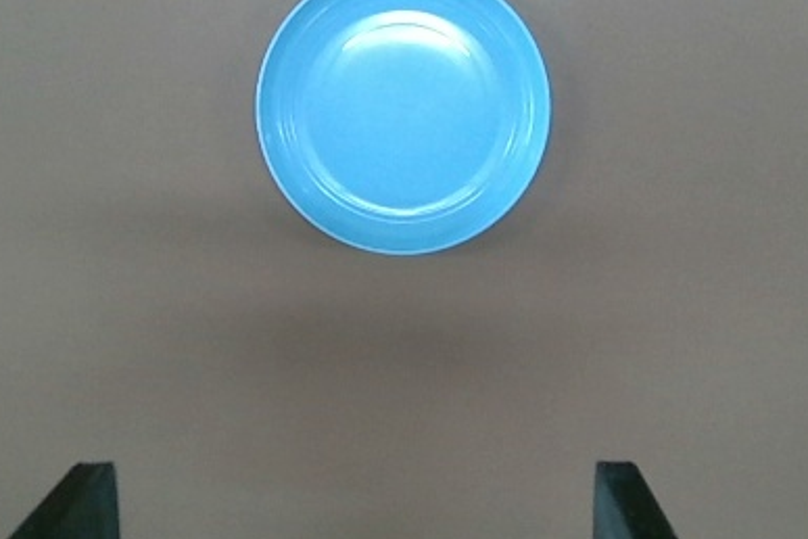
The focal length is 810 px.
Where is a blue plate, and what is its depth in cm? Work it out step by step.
Position in the image: (404, 107)
Edge pixels: (298, 213), (508, 3)
Size in the image = sqrt((508 - 298)^2 + (213 - 3)^2) = 297 px
Actual size ≈ 19.9 cm
Distance = focal length * actual size / size in the image = 810 * 19.9 / 297 = 54.3 cm
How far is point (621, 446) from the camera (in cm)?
61.2
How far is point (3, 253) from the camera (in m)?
0.58
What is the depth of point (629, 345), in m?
0.60
